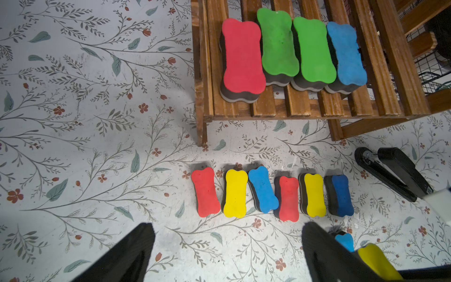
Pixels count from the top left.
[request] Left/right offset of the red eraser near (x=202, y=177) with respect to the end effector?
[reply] Left by 36 millimetres.
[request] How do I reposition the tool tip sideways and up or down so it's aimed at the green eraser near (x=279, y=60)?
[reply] Right by 51 millimetres / up by 84 millimetres.
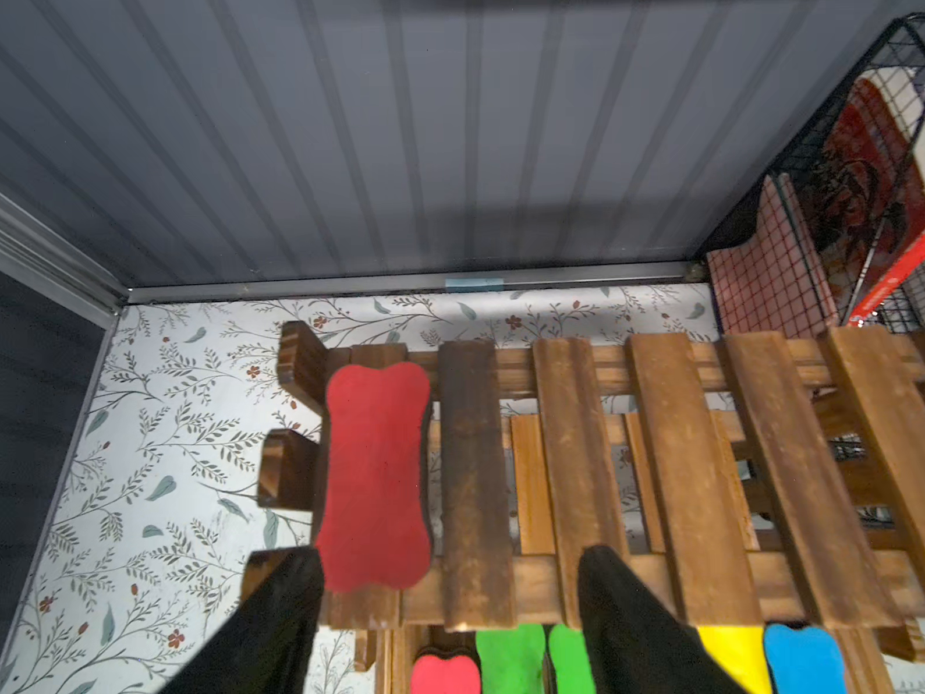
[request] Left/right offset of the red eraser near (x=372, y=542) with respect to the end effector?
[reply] Left by 24 millimetres.
